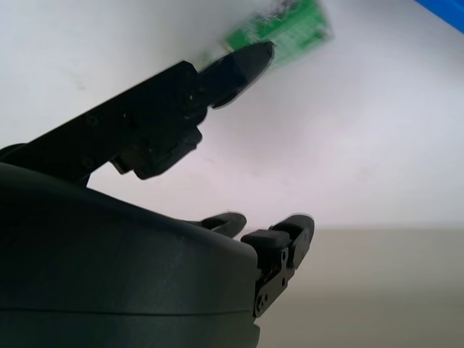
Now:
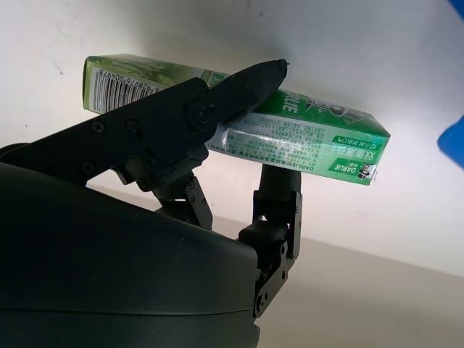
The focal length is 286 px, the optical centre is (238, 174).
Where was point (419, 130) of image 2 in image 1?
[365, 49]
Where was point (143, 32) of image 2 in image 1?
[139, 18]
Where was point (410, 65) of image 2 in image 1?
out of view
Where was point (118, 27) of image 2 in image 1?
[120, 20]
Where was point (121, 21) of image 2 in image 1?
[122, 14]
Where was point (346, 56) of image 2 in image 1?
out of view
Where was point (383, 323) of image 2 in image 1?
[422, 297]
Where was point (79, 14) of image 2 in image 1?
[90, 17]
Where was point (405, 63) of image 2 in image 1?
out of view
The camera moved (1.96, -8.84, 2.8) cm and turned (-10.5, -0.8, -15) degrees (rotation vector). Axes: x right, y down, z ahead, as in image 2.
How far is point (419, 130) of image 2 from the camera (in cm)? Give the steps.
Same point in image 1: (365, 49)
Lens distortion: small
With the camera's turn undone = (365, 49) rotated by (10.5, 0.8, 15) degrees = (420, 23)
Parallax in y = 23 - 130 = -107 px
Pixels from centre = 23 - 174 = -151 px
Depth = (focal length * move down - pixels from centre * move ahead) / parallax = (286 * (-8.84) - (-151) * 2.8) / (-107) = (-2528.24 - (-422.8)) / (-107) = -2105.44 / (-107) = 19.7 cm
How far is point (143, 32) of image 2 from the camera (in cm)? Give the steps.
Same point in image 1: (139, 18)
Lens distortion: small
With the camera's turn undone = (139, 18) rotated by (10.5, 0.8, 15) degrees = (187, -81)
Parallax in y = -81 - 32 = -113 px
Pixels from centre = -81 - 174 = -255 px
Depth = (focal length * move down - pixels from centre * move ahead) / parallax = (286 * (-8.84) - (-255) * 2.8) / (-113) = (-2528.24 - (-714)) / (-113) = -1814.24 / (-113) = 16.1 cm
